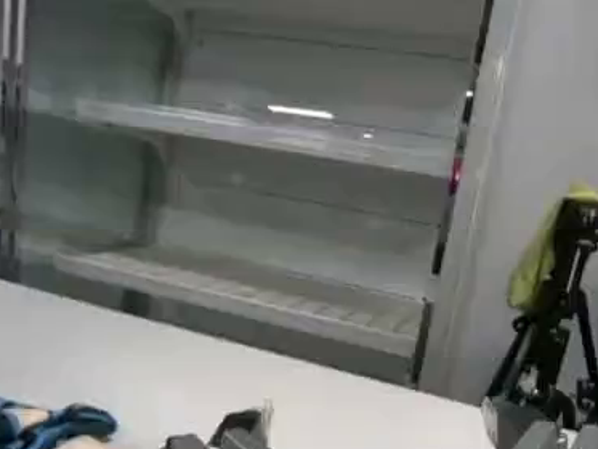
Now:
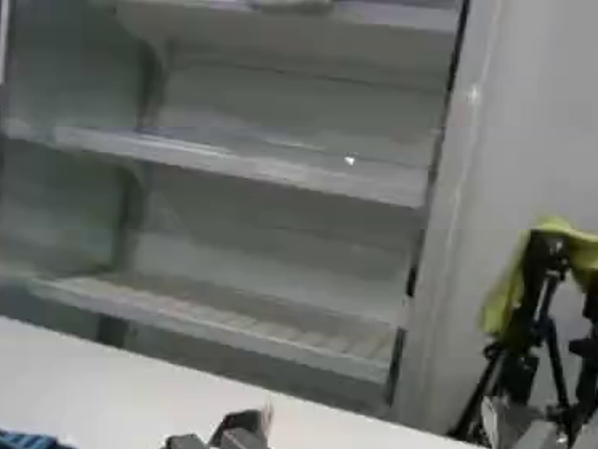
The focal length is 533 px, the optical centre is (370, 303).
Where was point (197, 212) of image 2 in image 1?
[219, 186]
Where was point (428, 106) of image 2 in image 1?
[455, 74]
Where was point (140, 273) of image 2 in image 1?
[164, 248]
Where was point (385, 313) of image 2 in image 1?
[411, 286]
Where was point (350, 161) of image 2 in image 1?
[374, 131]
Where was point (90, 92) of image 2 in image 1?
[110, 64]
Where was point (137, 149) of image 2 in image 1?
[157, 122]
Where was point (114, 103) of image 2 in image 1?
[134, 75]
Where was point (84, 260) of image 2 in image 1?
[108, 235]
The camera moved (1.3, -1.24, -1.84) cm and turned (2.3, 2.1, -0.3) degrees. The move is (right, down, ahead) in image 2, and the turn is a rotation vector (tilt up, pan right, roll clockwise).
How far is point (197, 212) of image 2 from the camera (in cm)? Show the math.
Same point in image 1: (219, 186)
Lens distortion: small
With the camera's turn undone = (219, 186) rotated by (-2.3, -2.1, 0.3) degrees = (200, 206)
Parallax in y = 206 − 212 = -6 px, too small to triangulate
Depth by eye ≈ 154.8 cm
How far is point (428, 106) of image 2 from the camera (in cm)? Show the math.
Same point in image 1: (455, 74)
Lens distortion: small
With the camera's turn undone = (455, 74) rotated by (-2.3, -2.1, 0.3) degrees = (435, 100)
Parallax in x = 435 − 428 = 7 px, too small to triangulate
Depth by eye ≈ 139.8 cm
